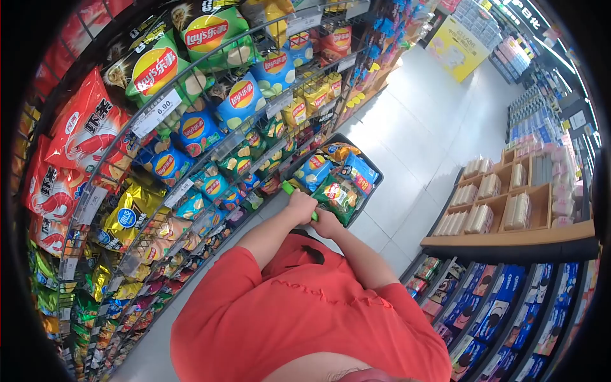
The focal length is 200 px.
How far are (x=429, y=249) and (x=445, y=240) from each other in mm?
199

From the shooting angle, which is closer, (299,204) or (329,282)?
(329,282)

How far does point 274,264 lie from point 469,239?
1.307m

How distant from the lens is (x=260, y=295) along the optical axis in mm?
250

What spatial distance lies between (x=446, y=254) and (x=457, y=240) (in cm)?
14.4

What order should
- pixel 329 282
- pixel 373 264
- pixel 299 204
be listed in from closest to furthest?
1. pixel 329 282
2. pixel 373 264
3. pixel 299 204

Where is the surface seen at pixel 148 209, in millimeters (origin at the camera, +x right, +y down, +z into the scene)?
(-403, 37, 363)

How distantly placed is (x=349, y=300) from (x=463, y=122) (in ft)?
8.696

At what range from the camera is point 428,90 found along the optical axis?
172.1 cm

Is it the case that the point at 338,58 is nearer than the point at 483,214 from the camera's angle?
Yes

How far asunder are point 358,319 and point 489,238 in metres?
1.368

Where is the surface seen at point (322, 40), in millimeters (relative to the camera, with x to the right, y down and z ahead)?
(46, -552, 539)

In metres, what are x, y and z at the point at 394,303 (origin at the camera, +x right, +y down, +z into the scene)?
(0.164, 0.211, 0.311)

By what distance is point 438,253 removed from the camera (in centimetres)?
124.0

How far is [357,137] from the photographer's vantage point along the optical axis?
1.653 m

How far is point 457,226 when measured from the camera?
1185 millimetres

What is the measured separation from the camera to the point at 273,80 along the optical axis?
1.713 feet

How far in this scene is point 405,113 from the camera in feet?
5.601

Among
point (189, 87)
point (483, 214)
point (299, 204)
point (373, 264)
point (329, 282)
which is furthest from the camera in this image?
point (483, 214)

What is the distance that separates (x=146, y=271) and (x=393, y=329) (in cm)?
97.7

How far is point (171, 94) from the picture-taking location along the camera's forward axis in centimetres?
21.5

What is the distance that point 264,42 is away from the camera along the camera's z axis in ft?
1.368

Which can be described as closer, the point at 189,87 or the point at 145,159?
the point at 189,87
